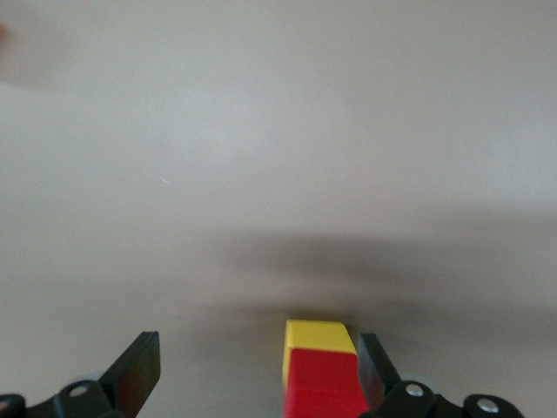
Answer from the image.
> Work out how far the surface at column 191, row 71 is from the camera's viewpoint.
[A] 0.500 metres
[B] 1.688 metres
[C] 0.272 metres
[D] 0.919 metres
C
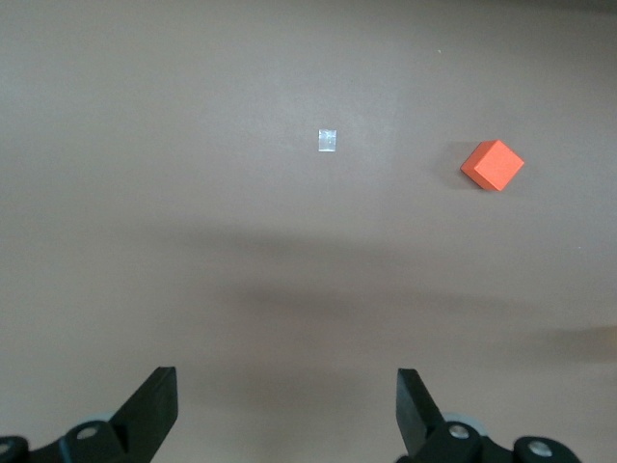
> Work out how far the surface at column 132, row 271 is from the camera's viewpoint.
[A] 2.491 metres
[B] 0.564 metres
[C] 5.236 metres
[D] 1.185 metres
B
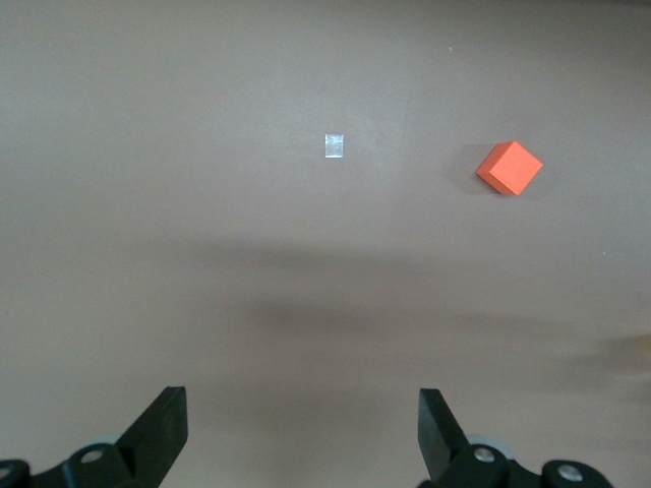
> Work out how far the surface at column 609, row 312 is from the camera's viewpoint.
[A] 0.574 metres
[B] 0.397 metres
A
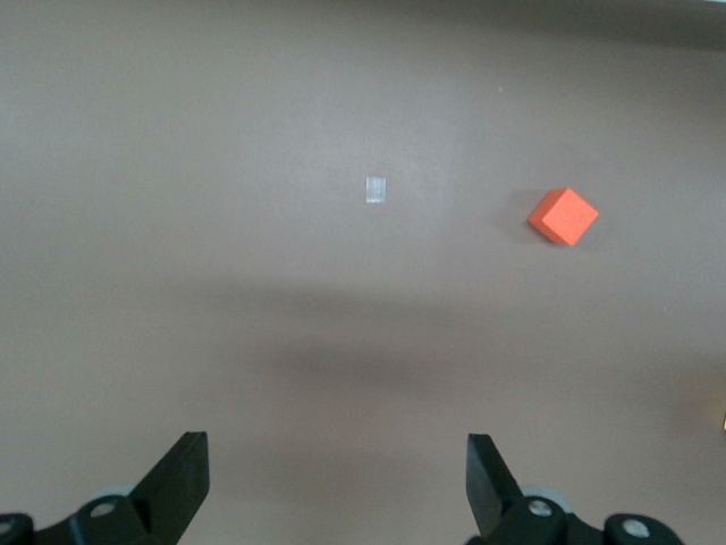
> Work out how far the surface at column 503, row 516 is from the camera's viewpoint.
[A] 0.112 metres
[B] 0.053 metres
A
